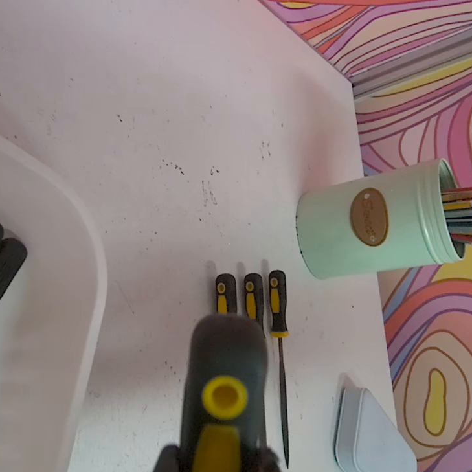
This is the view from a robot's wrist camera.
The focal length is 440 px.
Question: Could you estimate how far the pencil cup at (371, 226) is from the camera? (in meters) No need to be exact.
Answer: The depth is 0.46 m.

Question: longest dimension the pencil cup at (371, 226)
(in meters) No need to be exact.
Answer: It's about 0.15 m long.

